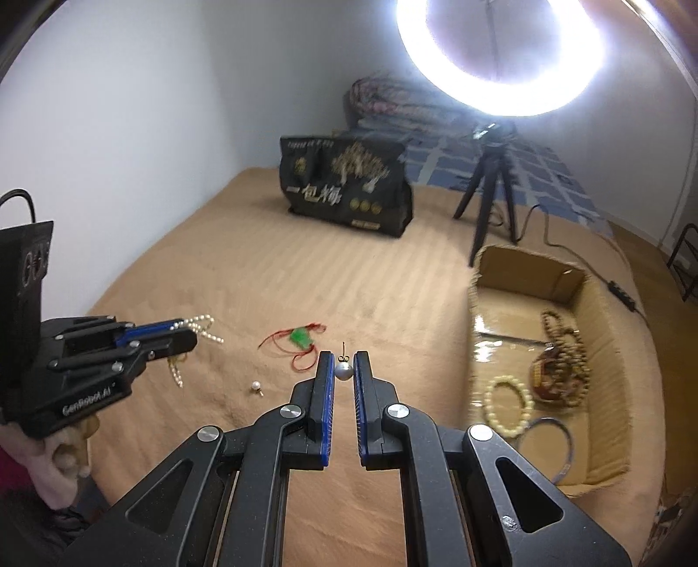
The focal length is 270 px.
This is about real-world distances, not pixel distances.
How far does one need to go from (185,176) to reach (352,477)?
25.83 inches

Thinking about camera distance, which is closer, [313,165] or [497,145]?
[497,145]

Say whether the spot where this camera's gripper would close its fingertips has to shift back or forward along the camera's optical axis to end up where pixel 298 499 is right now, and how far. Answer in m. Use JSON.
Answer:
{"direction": "forward", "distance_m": 0.043}

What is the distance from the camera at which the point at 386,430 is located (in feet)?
0.246

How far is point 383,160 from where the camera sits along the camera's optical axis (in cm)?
35.2

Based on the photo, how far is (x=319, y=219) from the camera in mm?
470

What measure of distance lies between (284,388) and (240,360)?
6.5 cm

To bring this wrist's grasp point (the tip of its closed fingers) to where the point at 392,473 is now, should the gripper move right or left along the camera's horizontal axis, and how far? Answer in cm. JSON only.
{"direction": "right", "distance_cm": 4.0}

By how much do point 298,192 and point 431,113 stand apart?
2.688 feet

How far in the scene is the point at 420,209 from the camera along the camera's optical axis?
472 millimetres

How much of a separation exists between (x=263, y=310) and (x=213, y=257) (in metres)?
0.171

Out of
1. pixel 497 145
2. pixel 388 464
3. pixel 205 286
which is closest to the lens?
pixel 388 464

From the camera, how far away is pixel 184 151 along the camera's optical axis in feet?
1.581

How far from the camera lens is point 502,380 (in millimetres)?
220

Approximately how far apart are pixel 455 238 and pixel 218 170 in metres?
0.586

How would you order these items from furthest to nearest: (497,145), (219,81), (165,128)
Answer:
(219,81)
(165,128)
(497,145)

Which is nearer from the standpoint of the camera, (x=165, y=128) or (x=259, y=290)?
(x=259, y=290)

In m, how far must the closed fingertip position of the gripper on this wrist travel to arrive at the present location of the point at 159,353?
0.121

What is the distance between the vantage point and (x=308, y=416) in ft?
0.260

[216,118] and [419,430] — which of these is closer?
[419,430]

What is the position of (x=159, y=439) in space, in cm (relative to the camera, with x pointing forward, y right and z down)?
(20.7, -20.1, 16.3)

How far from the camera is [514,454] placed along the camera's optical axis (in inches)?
2.07

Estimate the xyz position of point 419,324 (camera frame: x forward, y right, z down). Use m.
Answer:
(0.290, 0.085, 0.039)

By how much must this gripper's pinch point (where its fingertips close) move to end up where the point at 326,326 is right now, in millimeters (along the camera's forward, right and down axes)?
(171, -20, 5)

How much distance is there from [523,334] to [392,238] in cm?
24.1

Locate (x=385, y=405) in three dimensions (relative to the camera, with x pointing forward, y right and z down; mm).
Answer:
(83, 14, 39)

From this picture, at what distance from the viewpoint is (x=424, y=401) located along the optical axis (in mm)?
227
